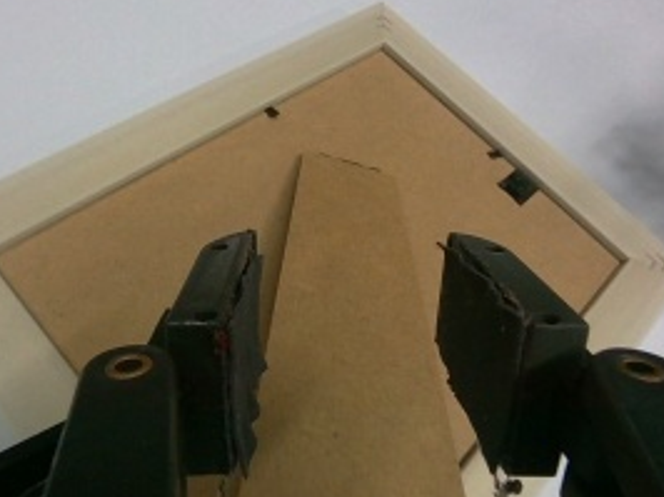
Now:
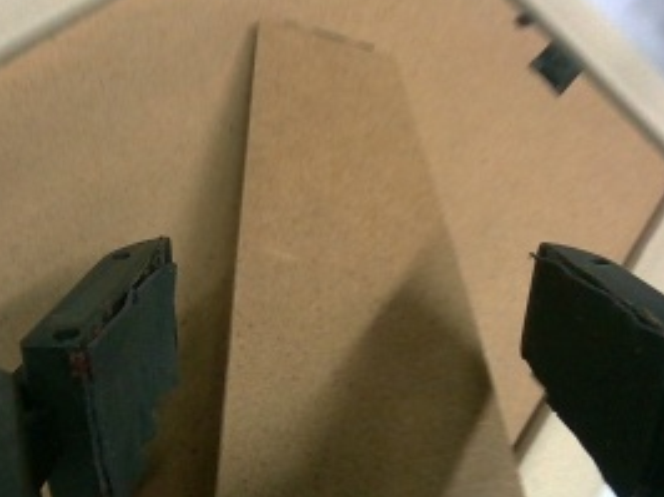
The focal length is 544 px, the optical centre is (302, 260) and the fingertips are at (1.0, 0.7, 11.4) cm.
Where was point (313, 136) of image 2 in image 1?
[333, 222]
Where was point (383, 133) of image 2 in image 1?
[380, 223]
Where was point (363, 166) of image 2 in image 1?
[364, 241]
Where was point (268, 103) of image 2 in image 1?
[305, 201]
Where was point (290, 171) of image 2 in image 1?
[316, 241]
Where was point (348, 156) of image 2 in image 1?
[355, 234]
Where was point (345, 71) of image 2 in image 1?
[359, 184]
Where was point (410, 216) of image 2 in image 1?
[394, 273]
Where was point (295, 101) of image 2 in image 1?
[323, 200]
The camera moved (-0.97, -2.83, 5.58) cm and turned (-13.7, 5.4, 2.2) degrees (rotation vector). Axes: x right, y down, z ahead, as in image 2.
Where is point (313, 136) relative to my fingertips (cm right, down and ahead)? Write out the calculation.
Same point in image 1: (333, 222)
Lens distortion: small
Without the rotation = (333, 222) rotated by (13.7, -5.4, -2.2) degrees = (278, 86)
Parallax in y = 86 - 136 = -50 px
Pixels from centre = 86 - 260 = -174 px
Depth = (focal length × move down - pixels from centre × move ahead) / parallax = (544 × (-2.83) - (-174) × 5.58) / (-50) = (-1539.52 - (-970.92)) / (-50) = -568.6 / (-50) = 11.4 cm
Right of the camera = (x - centre x) × depth / focal length = (313 - 302) × 11.4 / 544 = 0.2 cm
Down from the camera = (y - centre y) × depth / focal length = (136 - 260) × 11.4 / 544 = -2.6 cm
Offset = (right, down, depth) - fingertips = (0.2, -2.6, 11.4) - (1.0, 0.7, 11.4) = (-0.8, -3.3, 0.0) cm
Between the fingers? no
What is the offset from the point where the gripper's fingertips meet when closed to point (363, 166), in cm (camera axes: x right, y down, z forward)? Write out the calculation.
Same point in image 1: (364, 241)
Lens distortion: small
Without the rotation = (364, 241) rotated by (13.7, -5.4, -2.2) degrees = (310, 106)
Parallax in y = 106 - 166 = -60 px
Pixels from centre = 106 - 260 = -154 px
Depth = (focal length × move down - pixels from centre × move ahead) / parallax = (544 × (-2.83) - (-154) × 5.58) / (-60) = (-1539.52 - (-859.32)) / (-60) = -680.2 / (-60) = 11.3 cm
Right of the camera = (x - centre x) × depth / focal length = (363 - 302) × 11.3 / 544 = 1.3 cm
Down from the camera = (y - centre y) × depth / focal length = (166 - 260) × 11.3 / 544 = -2.0 cm
Offset = (right, down, depth) - fingertips = (1.3, -2.0, 11.3) - (1.0, 0.7, 11.4) = (0.3, -2.7, -0.1) cm
Between the fingers? no
